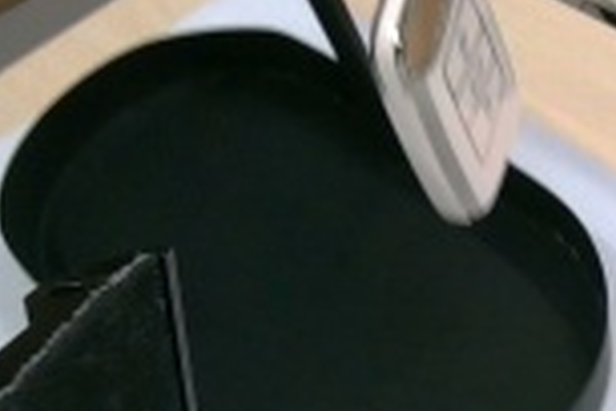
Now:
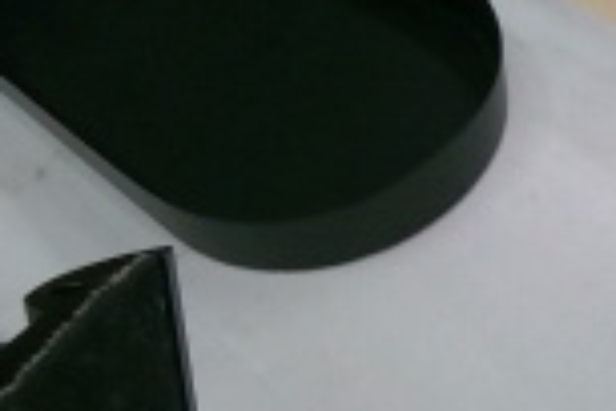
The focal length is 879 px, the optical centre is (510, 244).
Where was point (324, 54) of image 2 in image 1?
[406, 274]
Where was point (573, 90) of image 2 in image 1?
out of view
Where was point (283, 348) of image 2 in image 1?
out of view
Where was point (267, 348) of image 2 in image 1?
out of view
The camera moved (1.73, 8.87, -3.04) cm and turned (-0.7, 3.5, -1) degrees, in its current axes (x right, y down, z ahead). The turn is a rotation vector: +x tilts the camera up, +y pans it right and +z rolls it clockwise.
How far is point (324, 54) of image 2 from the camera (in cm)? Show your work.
Match in image 1: (406, 274)
Lens distortion: small
Corrected for the turn = (406, 274) rotated by (0.7, -3.5, 1) degrees = (351, 261)
Parallax in y = 261 - 54 = 207 px
Pixels from centre = 261 - 244 = 17 px
Depth = (focal length * move down - pixels from centre * move ahead) / parallax = (879 * 8.87 - 17 * (-3.04)) / 207 = (7796.73 - (-51.68)) / 207 = 7848.41 / 207 = 37.9 cm
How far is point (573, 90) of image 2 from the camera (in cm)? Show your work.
Match in image 1: out of view, so can't triangulate
Depth ≈ 35.5 cm
